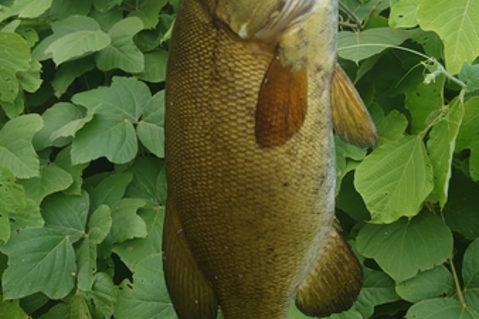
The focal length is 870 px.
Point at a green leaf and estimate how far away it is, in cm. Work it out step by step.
Pixel: (444, 146)
Edges: (441, 207), (454, 98)
Apparent size = sqrt((454 - 441)**2 + (207 - 98)**2) = 110 px
Actual size ~ 8.6 cm
Depth = focal length * actual size / apparent size = 870 * 8.6 / 110 = 68.0 cm
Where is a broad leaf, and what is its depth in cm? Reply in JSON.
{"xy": [149, 314], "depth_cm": 79.5}
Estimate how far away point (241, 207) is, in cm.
51.3
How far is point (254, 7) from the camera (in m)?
0.51
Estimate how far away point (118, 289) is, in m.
0.82
